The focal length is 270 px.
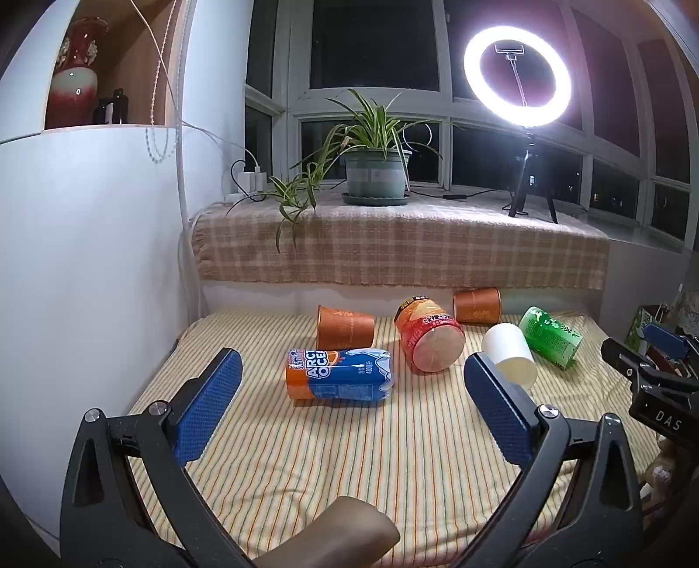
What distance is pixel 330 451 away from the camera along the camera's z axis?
0.240 m

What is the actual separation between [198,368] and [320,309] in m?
0.213

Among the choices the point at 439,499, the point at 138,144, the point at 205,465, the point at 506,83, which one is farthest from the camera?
the point at 506,83

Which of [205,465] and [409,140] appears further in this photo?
[409,140]

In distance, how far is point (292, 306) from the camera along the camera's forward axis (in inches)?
20.20

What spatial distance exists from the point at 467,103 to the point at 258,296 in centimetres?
112.8

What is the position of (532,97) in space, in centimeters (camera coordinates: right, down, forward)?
(39.5, -38.7, 38.3)

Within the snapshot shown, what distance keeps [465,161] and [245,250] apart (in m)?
1.022

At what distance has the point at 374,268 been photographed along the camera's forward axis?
46.7cm

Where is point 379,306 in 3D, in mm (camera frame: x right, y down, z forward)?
(55, 56, 496)

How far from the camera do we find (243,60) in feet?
1.781

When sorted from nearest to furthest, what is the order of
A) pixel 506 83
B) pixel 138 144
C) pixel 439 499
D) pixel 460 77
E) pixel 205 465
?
pixel 439 499, pixel 205 465, pixel 138 144, pixel 506 83, pixel 460 77

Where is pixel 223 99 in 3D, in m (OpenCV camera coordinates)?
(-0.317, -0.443, 0.513)

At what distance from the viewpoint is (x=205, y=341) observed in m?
0.409

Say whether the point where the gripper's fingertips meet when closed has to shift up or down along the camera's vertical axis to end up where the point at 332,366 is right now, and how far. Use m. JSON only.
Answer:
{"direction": "down", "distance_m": 0.066}

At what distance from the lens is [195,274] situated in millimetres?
493

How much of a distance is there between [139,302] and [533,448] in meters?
0.502

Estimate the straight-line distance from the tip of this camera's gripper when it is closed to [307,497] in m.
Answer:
0.184

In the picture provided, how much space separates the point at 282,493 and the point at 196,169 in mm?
581

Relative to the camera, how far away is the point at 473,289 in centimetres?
46.7

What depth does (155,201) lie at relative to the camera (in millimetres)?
373

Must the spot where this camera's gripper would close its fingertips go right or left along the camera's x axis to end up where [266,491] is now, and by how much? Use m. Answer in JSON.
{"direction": "left", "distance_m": 0.079}

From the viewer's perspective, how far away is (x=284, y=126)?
0.994 metres

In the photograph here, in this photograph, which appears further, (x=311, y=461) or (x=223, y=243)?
(x=223, y=243)

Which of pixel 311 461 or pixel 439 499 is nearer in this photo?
pixel 439 499

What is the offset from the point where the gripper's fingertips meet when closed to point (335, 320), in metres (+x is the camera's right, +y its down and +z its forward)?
(-0.020, 0.027, 0.246)

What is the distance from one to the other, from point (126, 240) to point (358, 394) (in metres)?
0.409
